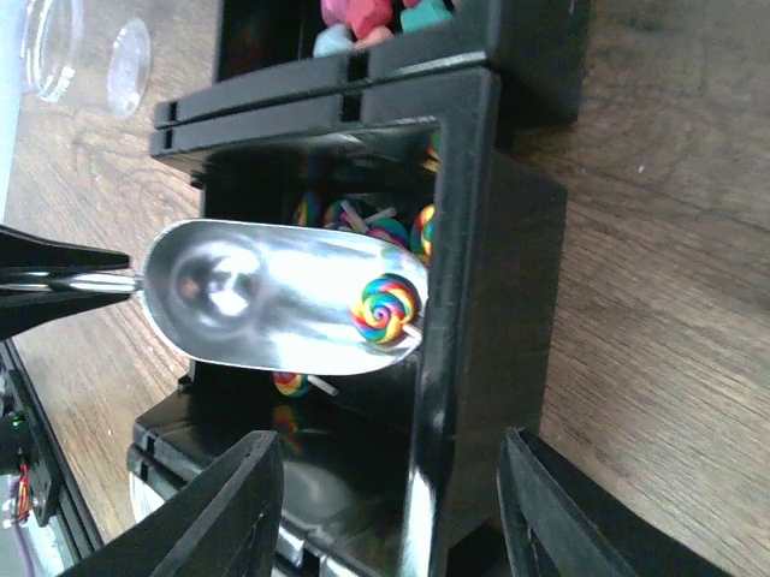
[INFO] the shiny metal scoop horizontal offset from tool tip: Left: 5.9 centimeters
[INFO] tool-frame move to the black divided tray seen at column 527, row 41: Right: 2.9 centimeters, then up: 7.7 centimeters, then forward: 4.3 centimeters
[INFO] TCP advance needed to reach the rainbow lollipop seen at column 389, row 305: 7.4 centimeters
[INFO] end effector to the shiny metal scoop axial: 10.2 centimeters
